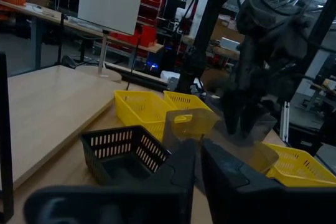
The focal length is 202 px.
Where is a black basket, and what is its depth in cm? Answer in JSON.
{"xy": [121, 149], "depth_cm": 37.6}
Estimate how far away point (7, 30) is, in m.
3.280
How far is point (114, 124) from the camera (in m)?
0.477
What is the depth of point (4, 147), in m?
0.180
